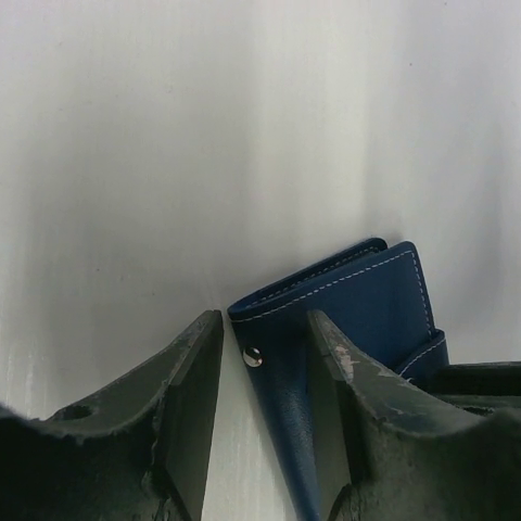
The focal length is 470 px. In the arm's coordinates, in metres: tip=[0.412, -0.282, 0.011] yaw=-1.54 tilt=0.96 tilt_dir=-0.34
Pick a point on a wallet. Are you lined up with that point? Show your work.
Wallet: at (361, 287)
Spot straight below the gripper: (259, 320)
Gap right in the picture: about 0.036 m
Gap up in the picture: about 0.010 m
Picture right, in the arm's axes = (cos(yaw), sin(yaw)) = (cos(-1.54), sin(-1.54)) = (0.031, -1.000)
Picture up, in the arm's axes = (-sin(yaw), cos(yaw)) = (1.000, 0.031)
Move = gap right * picture right + gap up * picture up = 0.036 * (0.031, -1.000) + 0.010 * (1.000, 0.031) = (0.011, -0.036) m
Target = tip + move = (0.412, -0.282) + (0.011, -0.036) = (0.423, -0.318) m
Length of the move = sqrt(0.011^2 + (-0.036)^2) = 0.038 m
Lined up (within 0.02 m)? 0.038 >= 0.02, so no
